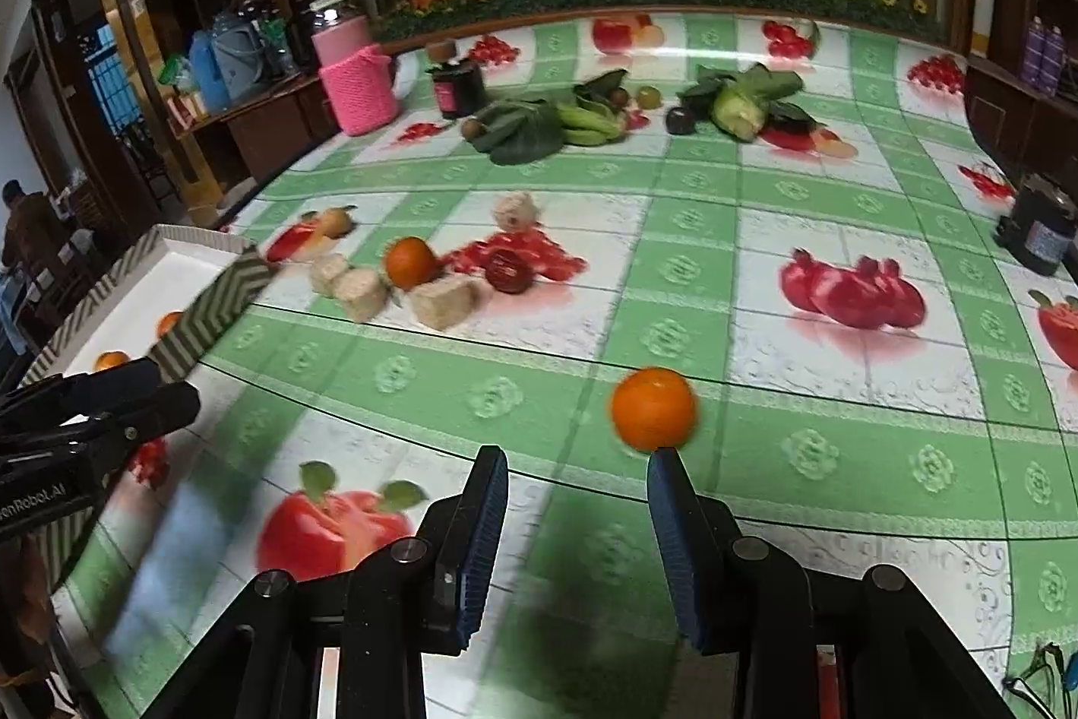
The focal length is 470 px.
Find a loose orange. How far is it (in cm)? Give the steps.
Location: (654, 407)
Edge pixels: (609, 417), (698, 401)
Span in pixels = √((698 − 609)² + (417 − 401)²) = 90 px
Actual span ≈ 3.3 cm
Distance = focal length × actual span ÷ span in pixels = 470 × 3.3 ÷ 90 = 17.2 cm
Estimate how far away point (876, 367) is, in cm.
18.4
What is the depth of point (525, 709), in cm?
11.5
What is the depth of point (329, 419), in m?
0.205
